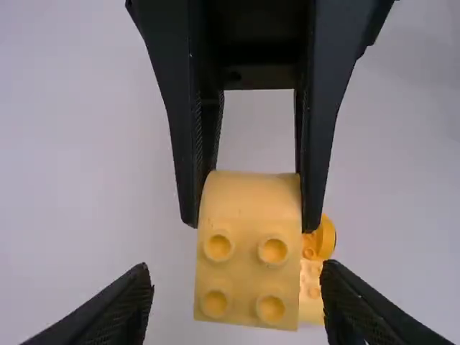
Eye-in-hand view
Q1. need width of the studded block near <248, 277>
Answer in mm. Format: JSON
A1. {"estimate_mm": 31}

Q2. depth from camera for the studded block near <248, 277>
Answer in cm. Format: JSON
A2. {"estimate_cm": 8.4}

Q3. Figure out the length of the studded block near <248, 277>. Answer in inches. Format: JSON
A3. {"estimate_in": 1.9}

